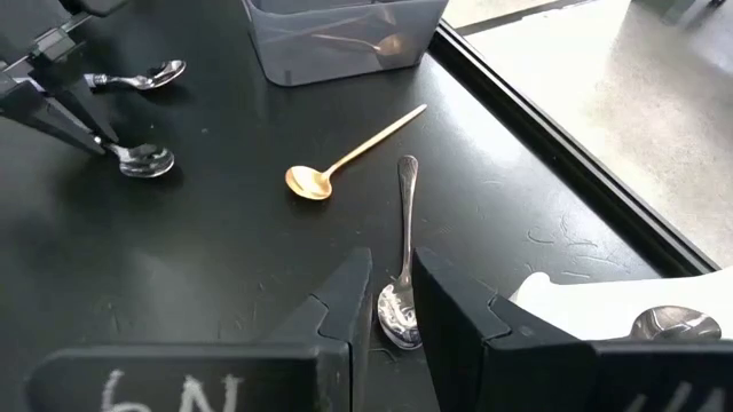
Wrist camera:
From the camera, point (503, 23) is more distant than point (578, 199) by 65 in.
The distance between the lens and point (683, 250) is 12 in.
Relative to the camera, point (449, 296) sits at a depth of 3 in.
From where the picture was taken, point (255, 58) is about 15 in away.
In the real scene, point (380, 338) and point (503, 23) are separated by 85 in, point to point.
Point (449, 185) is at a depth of 13 in.
